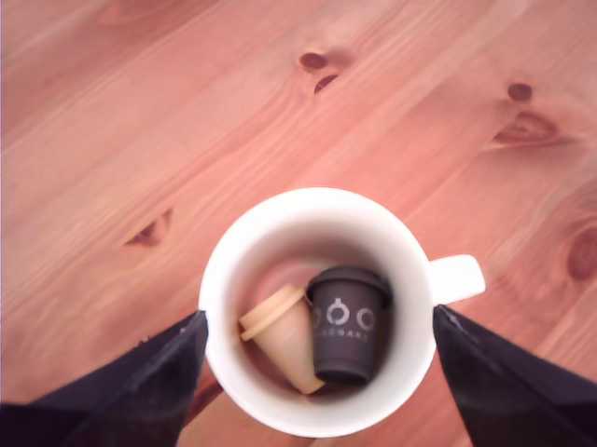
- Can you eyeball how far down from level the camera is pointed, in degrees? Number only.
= 72
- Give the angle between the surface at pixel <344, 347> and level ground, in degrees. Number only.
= 11
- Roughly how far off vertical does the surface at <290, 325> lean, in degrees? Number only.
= 82
